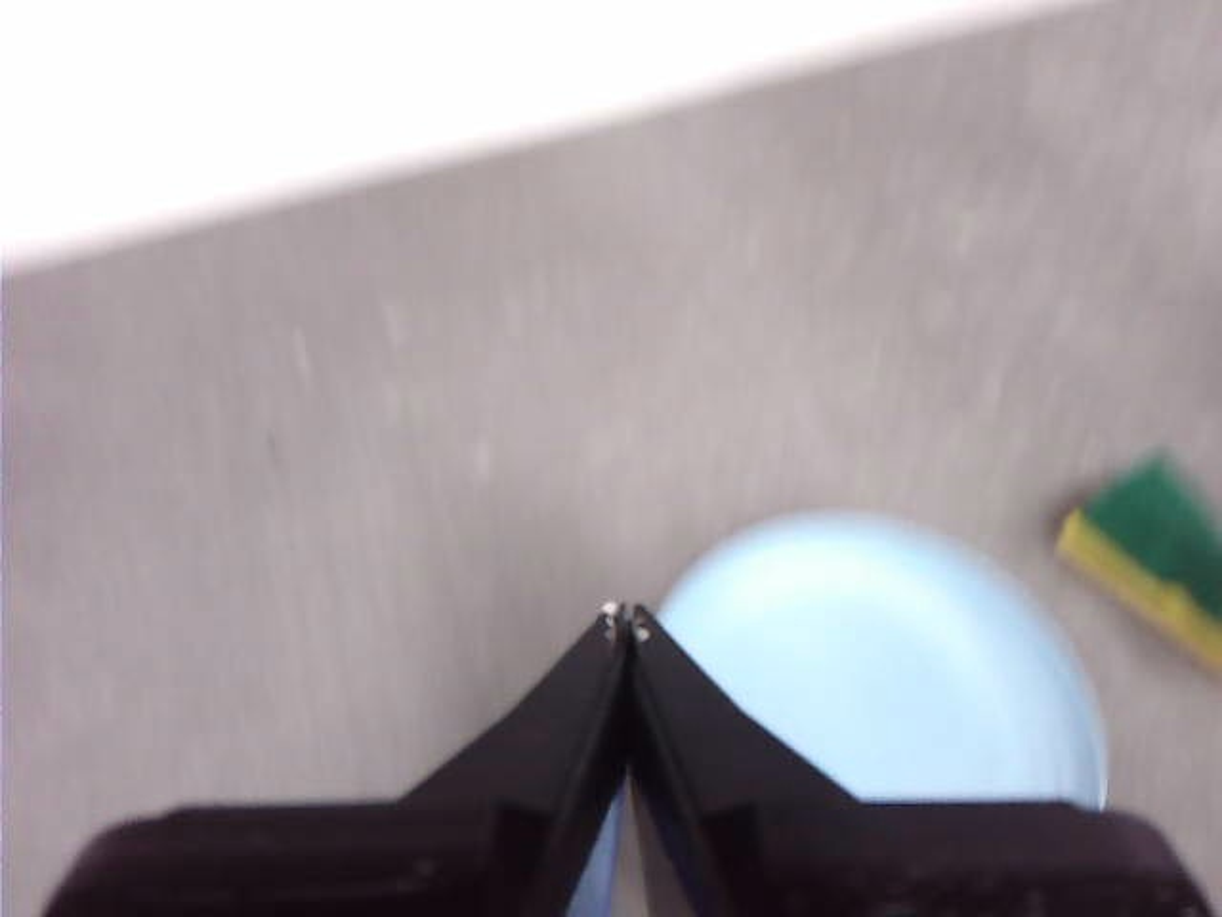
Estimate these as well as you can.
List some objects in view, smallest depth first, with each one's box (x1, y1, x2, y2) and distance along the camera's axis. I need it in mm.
1. light blue plate: [661, 514, 1106, 808]; 432 mm
2. green yellow sponge: [1058, 457, 1222, 671]; 449 mm

